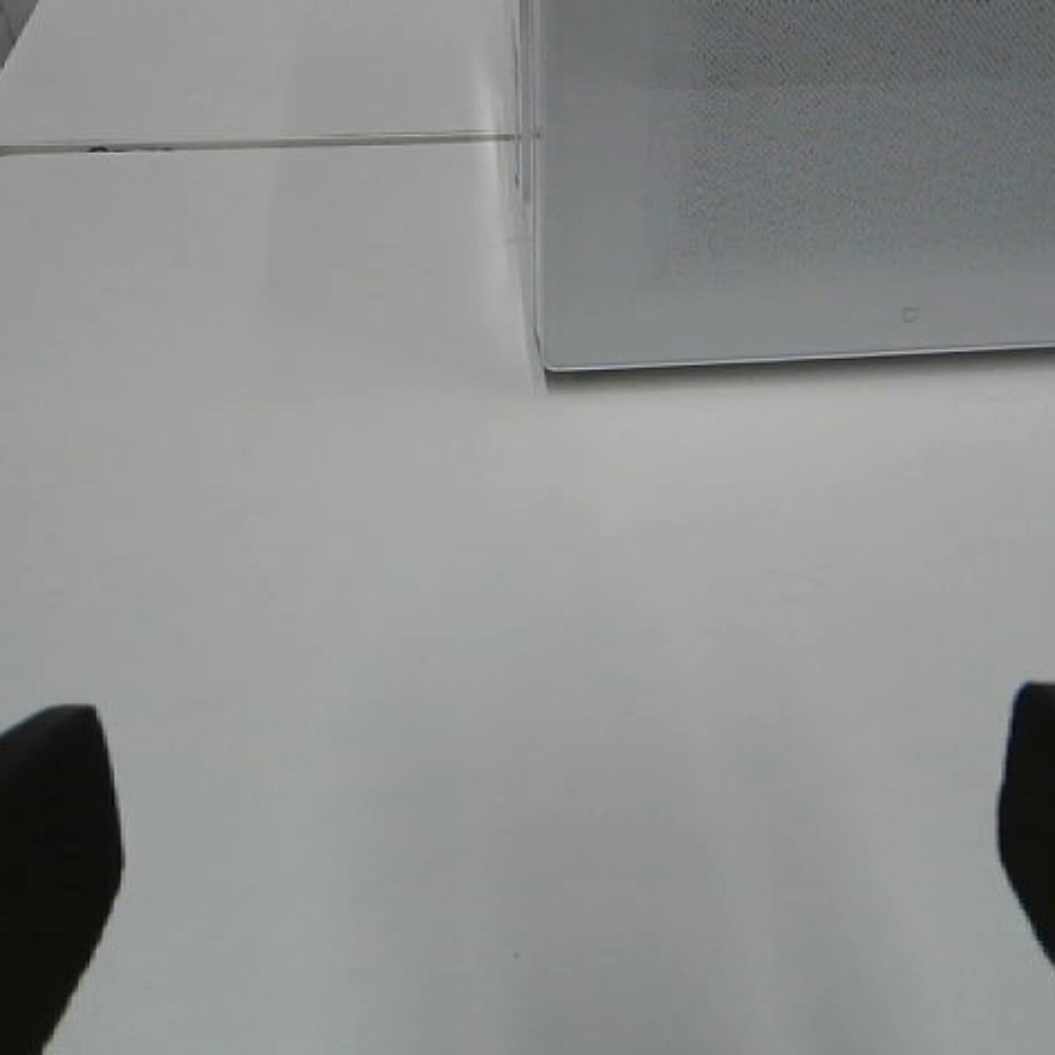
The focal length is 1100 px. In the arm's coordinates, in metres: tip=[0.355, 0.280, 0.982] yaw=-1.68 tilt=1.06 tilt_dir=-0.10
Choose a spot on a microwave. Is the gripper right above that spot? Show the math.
Microwave: pixel (767, 180)
Spot straight below the gripper: below the image
Error right in the image ~ 0.086 m
Error up in the image ~ 0.332 m
Image right, in the arm's axes = (cos(yaw), sin(yaw)) = (cos(-1.68), sin(-1.68)) = (-0.109, -0.994)
Image up, in the arm's axes = (-sin(yaw), cos(yaw)) = (0.994, -0.109)
Move = error right * image right + error up * image up = 0.086 * (-0.109, -0.994) + 0.332 * (0.994, -0.109) = (0.321, -0.122) m
Target = tip + move = (0.355, 0.280) + (0.321, -0.122) = (0.676, 0.158) m
Distance to move = sqrt(0.321**2 + (-0.122)**2) = 0.343 m
Lined up (within 0.02 m)? 0.343 >= 0.02, so no
